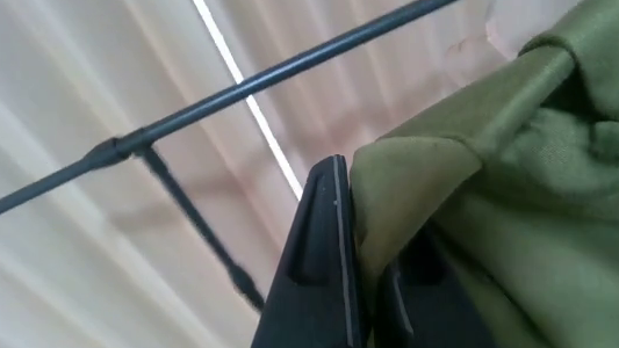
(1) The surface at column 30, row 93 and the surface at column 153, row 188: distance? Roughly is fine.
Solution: Straight line: 0.28 metres.
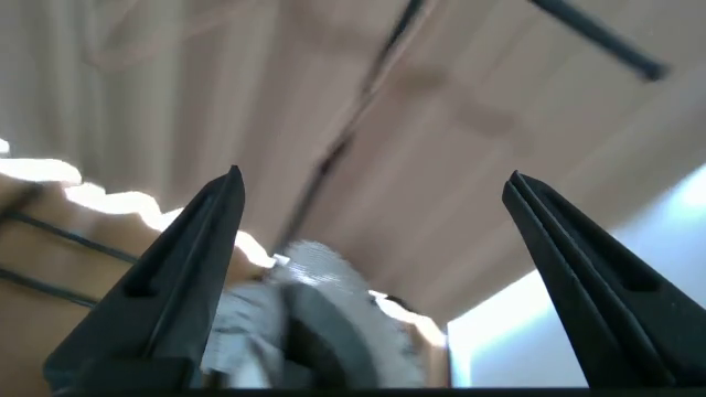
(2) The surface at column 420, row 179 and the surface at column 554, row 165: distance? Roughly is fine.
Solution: Straight line: 0.36 metres.
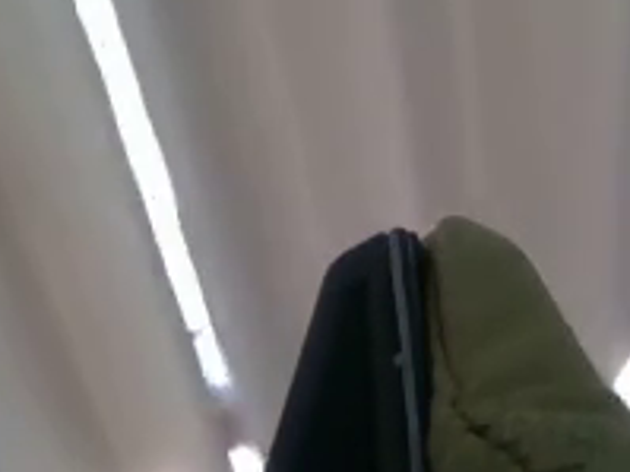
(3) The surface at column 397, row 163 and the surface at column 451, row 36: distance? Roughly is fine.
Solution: Straight line: 0.11 metres.
